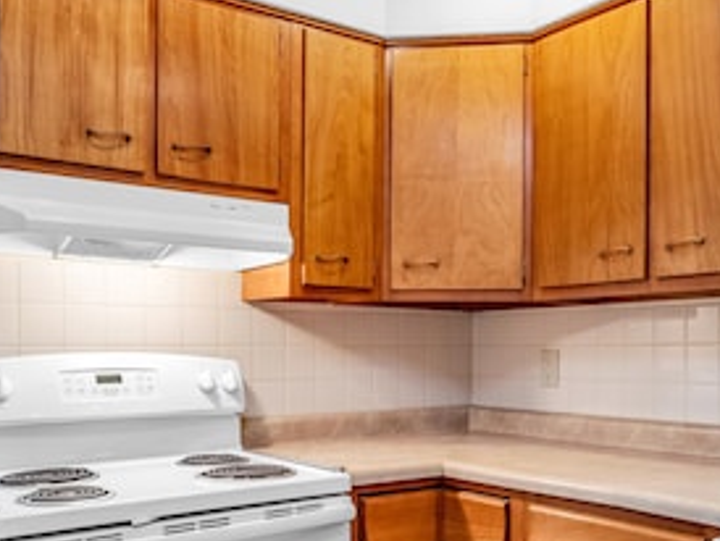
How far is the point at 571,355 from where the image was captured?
2546mm

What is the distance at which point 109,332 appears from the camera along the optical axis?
2.27m

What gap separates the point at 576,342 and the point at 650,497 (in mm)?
998

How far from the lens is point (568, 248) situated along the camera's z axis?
2.23 meters

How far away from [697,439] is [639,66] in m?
0.95

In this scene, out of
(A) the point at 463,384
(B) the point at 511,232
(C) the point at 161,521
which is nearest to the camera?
(C) the point at 161,521

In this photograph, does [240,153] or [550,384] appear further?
[550,384]

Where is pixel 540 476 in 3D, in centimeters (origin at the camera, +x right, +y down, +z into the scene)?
(40, 46, 182)

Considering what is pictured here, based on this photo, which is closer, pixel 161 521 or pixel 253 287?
pixel 161 521

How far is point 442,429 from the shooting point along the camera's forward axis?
111 inches

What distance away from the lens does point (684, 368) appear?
7.31 ft

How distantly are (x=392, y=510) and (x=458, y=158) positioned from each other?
99 cm

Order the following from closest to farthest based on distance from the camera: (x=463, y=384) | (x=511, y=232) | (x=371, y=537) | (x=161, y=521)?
(x=161, y=521) < (x=371, y=537) < (x=511, y=232) < (x=463, y=384)

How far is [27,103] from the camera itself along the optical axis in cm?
193

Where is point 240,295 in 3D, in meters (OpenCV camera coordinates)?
(-0.34, 0.08, 2.49)

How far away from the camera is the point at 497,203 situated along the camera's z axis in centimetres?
238

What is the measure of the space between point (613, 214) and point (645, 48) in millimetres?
393

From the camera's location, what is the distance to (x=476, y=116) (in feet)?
7.91

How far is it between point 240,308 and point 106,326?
384mm

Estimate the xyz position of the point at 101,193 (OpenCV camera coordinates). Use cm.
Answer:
(-56, -16, 193)

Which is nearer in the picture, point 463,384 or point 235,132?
point 235,132

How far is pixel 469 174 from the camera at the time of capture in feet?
7.88

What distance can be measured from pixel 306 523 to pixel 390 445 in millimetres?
710
